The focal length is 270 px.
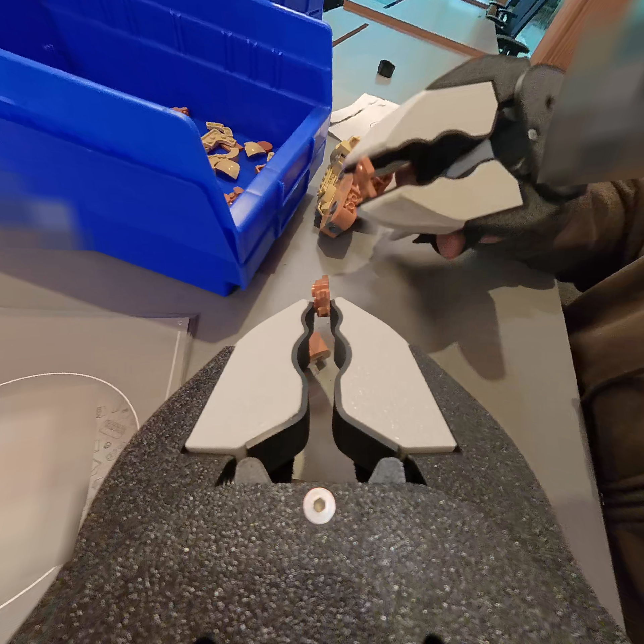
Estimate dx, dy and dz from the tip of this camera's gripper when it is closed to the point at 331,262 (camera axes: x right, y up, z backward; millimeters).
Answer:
(10, 48, -116)

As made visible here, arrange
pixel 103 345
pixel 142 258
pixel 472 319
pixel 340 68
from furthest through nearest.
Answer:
pixel 340 68 > pixel 472 319 > pixel 142 258 > pixel 103 345

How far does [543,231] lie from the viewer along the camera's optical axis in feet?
0.890

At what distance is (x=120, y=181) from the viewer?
0.444 ft

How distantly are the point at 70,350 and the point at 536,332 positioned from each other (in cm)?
37.8

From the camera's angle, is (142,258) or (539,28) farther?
(539,28)

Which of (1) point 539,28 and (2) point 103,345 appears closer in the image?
(2) point 103,345

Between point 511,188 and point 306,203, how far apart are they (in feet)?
0.666

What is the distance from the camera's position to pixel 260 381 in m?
0.081

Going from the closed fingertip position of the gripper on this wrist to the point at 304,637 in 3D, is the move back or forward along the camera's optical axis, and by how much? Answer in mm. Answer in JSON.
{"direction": "back", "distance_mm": 108}

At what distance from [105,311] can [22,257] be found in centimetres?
7.9

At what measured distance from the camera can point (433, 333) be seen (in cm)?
23.8

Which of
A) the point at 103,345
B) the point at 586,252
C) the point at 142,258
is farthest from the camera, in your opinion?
the point at 586,252

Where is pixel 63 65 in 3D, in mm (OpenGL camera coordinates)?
(-265, 263, -277)

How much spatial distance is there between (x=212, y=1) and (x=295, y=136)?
0.442 ft

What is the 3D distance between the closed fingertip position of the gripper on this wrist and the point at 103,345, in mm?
146

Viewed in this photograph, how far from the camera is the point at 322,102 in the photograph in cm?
25.5

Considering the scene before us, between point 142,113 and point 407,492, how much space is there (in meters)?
0.150

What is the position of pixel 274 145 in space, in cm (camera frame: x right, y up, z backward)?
(-5.2, 19.1, -29.2)

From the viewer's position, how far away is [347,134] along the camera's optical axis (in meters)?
0.402

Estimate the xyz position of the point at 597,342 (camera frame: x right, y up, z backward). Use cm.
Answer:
(24.0, -1.8, -23.6)

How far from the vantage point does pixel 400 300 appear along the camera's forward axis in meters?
0.251

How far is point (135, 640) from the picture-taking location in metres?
0.036

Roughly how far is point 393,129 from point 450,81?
44mm

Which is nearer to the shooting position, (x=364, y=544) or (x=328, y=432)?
(x=364, y=544)

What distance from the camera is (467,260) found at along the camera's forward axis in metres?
0.307

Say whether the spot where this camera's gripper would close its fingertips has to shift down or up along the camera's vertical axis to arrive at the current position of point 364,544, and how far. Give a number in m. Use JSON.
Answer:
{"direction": "down", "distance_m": 0.047}
